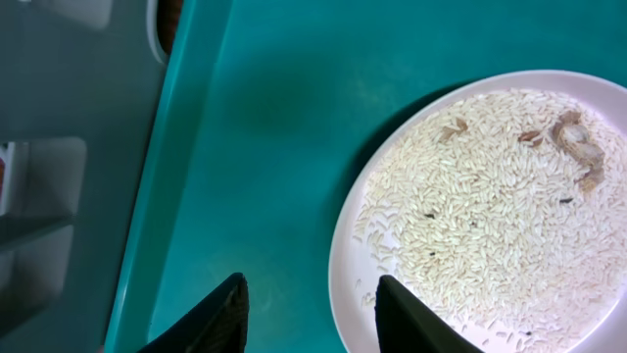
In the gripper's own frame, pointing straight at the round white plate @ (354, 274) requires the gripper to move down.
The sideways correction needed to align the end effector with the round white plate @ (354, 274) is 2.3 cm right.
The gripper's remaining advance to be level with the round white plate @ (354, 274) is 6.0 cm.
